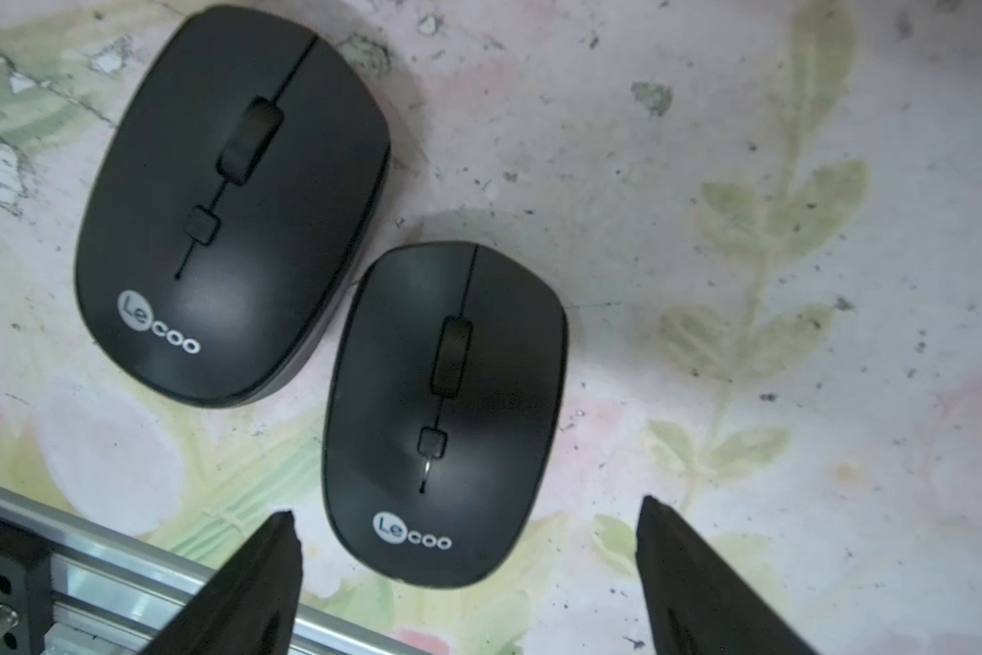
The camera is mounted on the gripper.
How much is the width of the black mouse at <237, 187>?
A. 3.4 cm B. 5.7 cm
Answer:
B
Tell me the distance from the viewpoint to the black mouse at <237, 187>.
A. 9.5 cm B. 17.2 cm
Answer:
A
